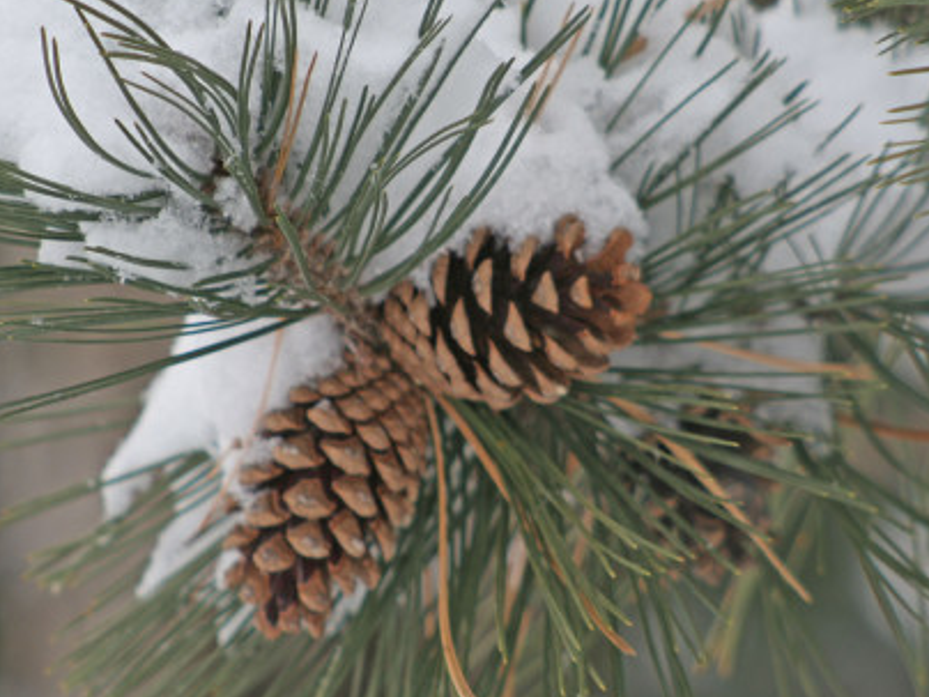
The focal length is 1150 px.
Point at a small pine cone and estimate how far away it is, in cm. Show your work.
Position in the image: (327, 493)
Edge pixels: (263, 631), (389, 362)
Size in pixels = sqrt((389 - 263)^2 + (631 - 362)^2) = 297 px
Physical size ≈ 7.9 cm
Distance from the camera = focal length * physical size / size in pixels = 1150 * 7.9 / 297 = 30.6 cm
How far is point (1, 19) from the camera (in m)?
0.258
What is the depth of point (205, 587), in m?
0.351
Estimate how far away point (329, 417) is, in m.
0.305
